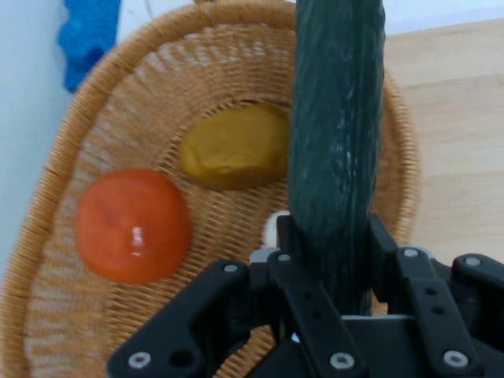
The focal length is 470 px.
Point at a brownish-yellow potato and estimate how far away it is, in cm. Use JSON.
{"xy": [235, 146], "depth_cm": 32.4}
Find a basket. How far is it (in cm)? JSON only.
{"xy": [86, 119], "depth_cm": 36.7}
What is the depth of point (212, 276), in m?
0.140
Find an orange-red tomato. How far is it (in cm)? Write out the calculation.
Position in the image: (133, 224)
Edge pixels: (75, 226), (190, 226)
Size in pixels = 190 - 75 = 115 px
Physical size ~ 8.2 cm
Depth = focal length * physical size / size in pixels = 470 * 8.2 / 115 = 33.5 cm
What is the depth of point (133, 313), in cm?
38.4
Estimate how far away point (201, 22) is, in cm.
35.2
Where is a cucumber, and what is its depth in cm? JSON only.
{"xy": [335, 150], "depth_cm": 17.2}
